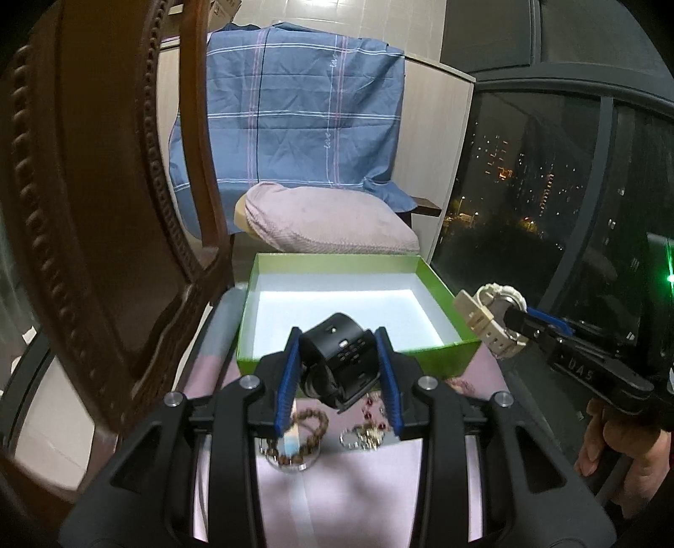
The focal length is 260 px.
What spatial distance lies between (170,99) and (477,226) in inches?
59.95

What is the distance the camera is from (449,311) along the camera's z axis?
339 mm

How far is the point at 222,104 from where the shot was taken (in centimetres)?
80.1

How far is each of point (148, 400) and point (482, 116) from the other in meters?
1.41

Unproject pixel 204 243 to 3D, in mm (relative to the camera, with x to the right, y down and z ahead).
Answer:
(-183, -33, 325)

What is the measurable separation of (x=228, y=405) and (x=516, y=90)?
4.068 ft

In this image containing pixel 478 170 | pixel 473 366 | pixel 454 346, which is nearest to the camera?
pixel 454 346

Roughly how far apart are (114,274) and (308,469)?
0.23 meters

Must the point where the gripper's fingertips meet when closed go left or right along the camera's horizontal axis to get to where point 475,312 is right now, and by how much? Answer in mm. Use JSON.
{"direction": "right", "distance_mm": 106}

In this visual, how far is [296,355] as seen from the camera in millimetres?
97

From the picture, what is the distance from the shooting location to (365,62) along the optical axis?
799mm

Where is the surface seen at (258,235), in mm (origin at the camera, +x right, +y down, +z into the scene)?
(-156, -65, 495)

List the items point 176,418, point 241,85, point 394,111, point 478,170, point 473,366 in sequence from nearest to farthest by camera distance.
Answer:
1. point 176,418
2. point 473,366
3. point 241,85
4. point 394,111
5. point 478,170

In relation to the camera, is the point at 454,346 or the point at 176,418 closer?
the point at 176,418

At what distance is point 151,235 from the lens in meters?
0.18

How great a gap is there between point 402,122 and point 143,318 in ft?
3.78

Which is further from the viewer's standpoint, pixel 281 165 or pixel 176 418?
pixel 281 165

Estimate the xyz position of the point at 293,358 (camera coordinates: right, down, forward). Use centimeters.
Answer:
(-1.6, 3.4, 9.2)

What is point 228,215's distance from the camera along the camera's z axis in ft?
2.77

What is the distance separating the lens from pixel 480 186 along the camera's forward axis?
1.02 metres

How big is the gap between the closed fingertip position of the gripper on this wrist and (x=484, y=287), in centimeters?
13.9

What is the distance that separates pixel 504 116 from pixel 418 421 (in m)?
1.22

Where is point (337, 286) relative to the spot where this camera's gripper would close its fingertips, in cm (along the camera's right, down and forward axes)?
(0.1, -0.5, 29.7)

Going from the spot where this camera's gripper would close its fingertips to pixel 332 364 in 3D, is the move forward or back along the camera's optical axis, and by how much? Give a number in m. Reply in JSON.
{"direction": "back", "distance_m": 0.032}

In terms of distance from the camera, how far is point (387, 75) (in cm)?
85.1

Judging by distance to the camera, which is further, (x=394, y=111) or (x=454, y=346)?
(x=394, y=111)

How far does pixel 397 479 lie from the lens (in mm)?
179
